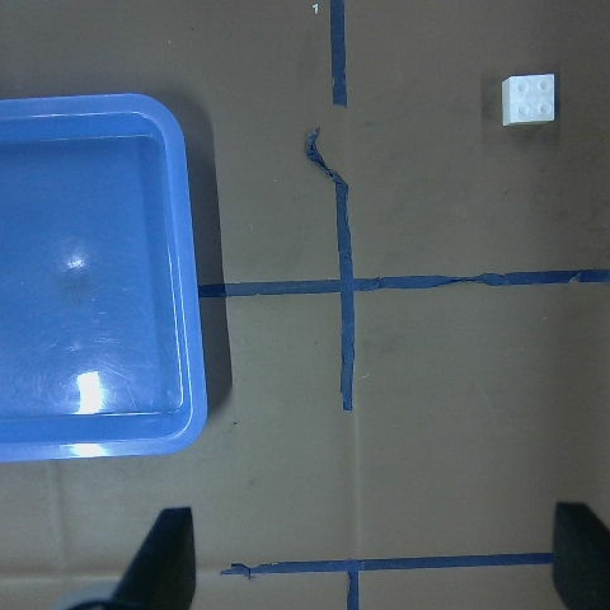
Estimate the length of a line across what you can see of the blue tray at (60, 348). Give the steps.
Real size ≈ 26.4 cm
Edge pixels: (46, 99), (63, 458)
Size in pixels = √((63 - 46)² + (458 - 99)²) = 359 px
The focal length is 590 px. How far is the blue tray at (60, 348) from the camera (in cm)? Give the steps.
Depth = focal length × real size / size in pixels = 590 × 26.4 / 359 = 43.4 cm
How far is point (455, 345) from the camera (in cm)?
46.8
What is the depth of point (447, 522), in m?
0.494
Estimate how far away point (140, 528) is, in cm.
49.7
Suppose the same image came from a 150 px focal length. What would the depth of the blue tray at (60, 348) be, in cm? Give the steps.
Depth = focal length × real size / size in pixels = 150 × 26.4 / 359 = 11.0 cm
